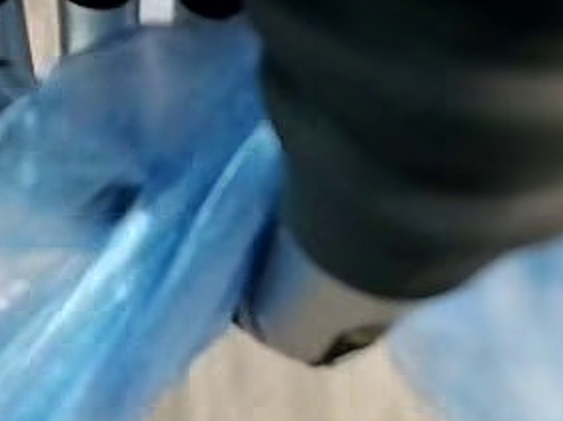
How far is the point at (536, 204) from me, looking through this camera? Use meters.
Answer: I'd estimate 0.065 meters.
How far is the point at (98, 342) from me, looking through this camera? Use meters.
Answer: I'd estimate 0.100 meters.
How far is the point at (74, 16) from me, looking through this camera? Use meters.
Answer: I'd estimate 0.129 meters.
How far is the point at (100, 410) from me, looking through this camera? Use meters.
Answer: I'd estimate 0.101 meters.
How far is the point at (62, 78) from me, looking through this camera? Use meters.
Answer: I'd estimate 0.131 meters.
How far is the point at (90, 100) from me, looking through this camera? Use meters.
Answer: I'd estimate 0.128 meters.
